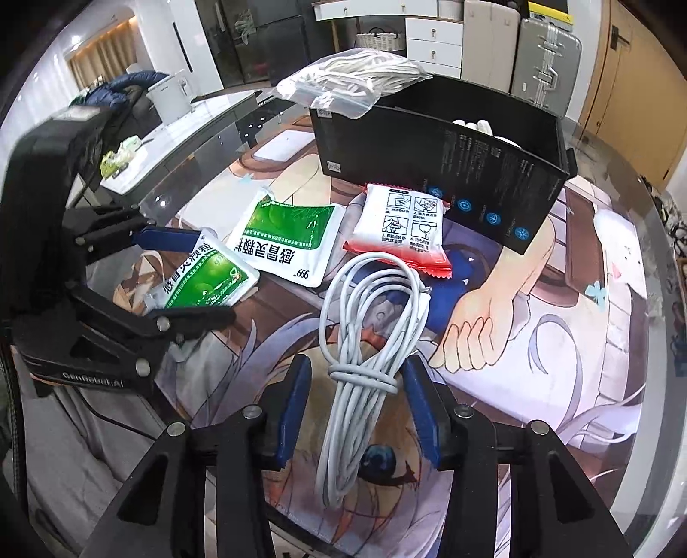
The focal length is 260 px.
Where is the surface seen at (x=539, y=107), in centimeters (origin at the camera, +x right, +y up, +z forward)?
(15.9, 16.5, 14.0)

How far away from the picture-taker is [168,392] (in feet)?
0.43

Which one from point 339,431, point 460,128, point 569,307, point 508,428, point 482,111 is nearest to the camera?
point 508,428

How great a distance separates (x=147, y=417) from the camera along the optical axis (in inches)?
4.84

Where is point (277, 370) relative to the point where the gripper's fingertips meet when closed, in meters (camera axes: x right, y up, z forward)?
(-0.044, -0.003, 0.006)

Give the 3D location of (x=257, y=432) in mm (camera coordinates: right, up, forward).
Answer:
(-30, -41, 69)

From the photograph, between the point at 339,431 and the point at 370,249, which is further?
the point at 370,249

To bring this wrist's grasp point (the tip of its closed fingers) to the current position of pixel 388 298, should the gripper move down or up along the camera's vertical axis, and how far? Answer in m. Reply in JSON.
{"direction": "up", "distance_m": 0.036}

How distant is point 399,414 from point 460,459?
0.06m

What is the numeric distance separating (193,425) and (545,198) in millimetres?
243

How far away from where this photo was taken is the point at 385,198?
0.507 ft

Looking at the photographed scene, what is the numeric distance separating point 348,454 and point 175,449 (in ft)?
0.22

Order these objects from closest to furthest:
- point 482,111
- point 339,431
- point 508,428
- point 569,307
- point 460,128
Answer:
point 508,428, point 339,431, point 460,128, point 569,307, point 482,111

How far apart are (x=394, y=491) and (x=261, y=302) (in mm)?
130

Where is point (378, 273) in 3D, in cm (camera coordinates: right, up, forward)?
(1.2, 1.2, 13.8)

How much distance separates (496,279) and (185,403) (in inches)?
8.21

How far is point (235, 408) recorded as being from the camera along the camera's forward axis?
12.6 cm

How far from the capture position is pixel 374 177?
181 mm

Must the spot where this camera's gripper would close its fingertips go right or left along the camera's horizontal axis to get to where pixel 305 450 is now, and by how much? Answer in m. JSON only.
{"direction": "left", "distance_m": 0.026}

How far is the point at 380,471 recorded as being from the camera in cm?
10.7

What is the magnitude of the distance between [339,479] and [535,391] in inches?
4.40

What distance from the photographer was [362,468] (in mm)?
108

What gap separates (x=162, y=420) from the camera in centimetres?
12.3

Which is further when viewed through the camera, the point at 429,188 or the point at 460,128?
the point at 429,188

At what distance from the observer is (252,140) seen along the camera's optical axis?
27.7 centimetres

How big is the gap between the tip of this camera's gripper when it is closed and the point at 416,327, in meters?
0.04

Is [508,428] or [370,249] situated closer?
[508,428]
